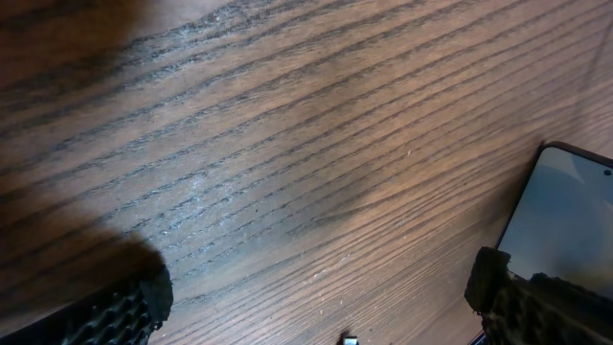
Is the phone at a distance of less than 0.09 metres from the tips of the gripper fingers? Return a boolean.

False

